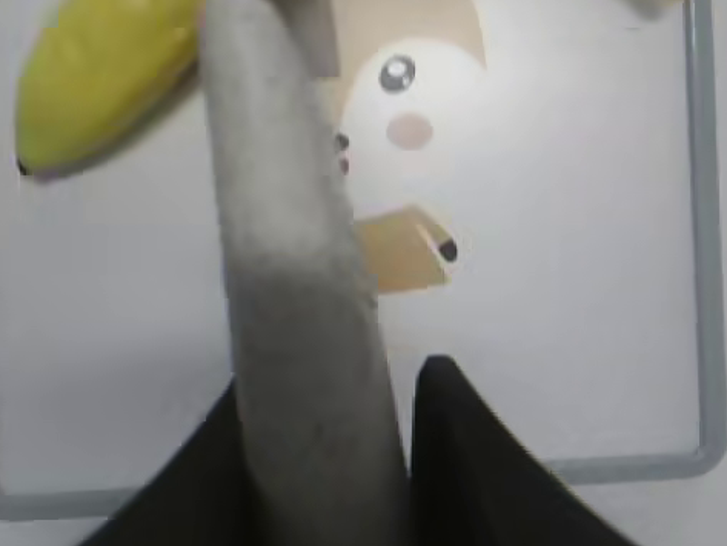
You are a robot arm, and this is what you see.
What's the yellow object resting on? It's on the white surface with the cartoon animal printed on it.
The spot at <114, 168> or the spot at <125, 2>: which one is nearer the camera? spot at <125, 2>
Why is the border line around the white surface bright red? It isn't red, the border is grey.
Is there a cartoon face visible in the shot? Yes, part of a cartoon animal face shows behind the long grey object.
